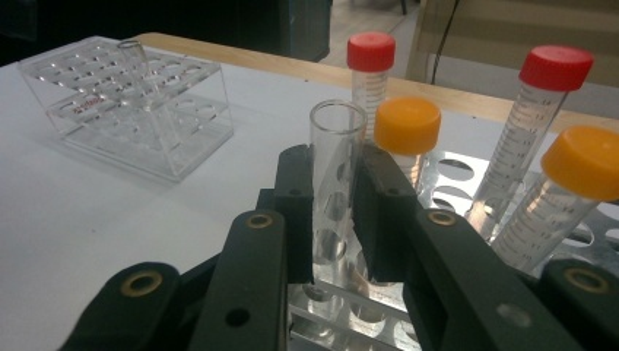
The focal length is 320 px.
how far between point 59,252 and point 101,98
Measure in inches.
4.7 in or so.
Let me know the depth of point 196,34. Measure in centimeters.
The camera is 129.0 cm from point 196,34.
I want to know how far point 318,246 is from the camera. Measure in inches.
Approximately 4.0 in.
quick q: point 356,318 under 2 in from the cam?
No
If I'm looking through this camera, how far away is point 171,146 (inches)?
Roughly 9.7 in from the viewpoint.
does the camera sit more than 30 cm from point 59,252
No
